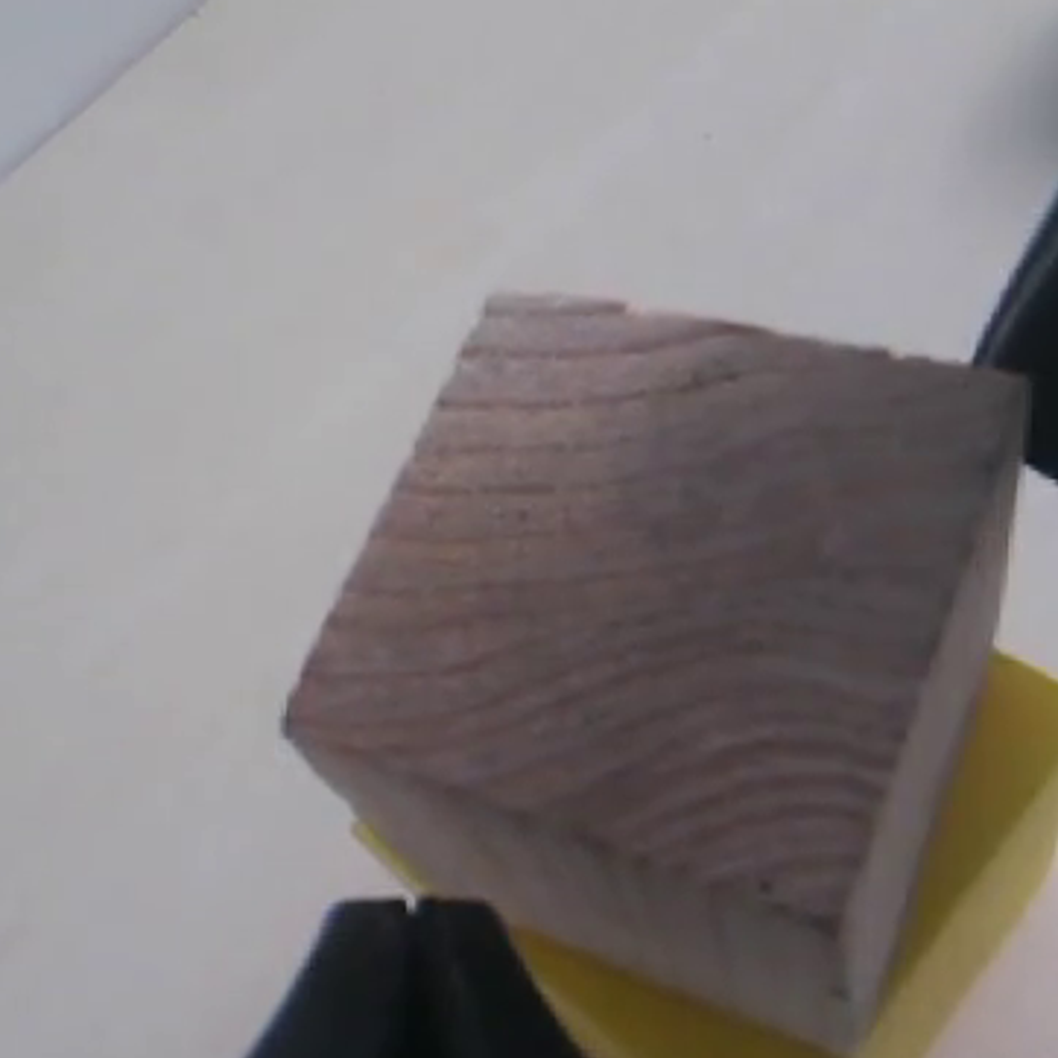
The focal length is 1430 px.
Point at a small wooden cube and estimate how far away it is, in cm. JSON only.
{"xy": [644, 667], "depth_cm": 11.5}
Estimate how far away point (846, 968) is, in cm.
11.4
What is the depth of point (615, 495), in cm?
12.4
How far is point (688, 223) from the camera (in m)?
0.383
